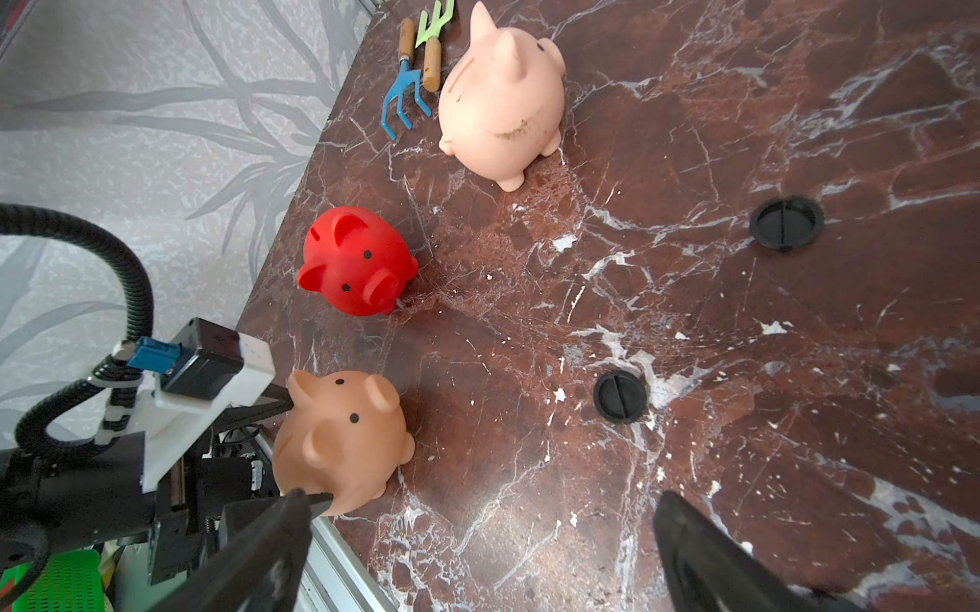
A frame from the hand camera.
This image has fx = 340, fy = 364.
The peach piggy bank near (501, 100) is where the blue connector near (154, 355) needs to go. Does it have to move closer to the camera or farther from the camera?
farther
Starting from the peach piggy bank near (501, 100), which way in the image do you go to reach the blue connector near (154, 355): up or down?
down
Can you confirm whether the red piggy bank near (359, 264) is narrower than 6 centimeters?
no
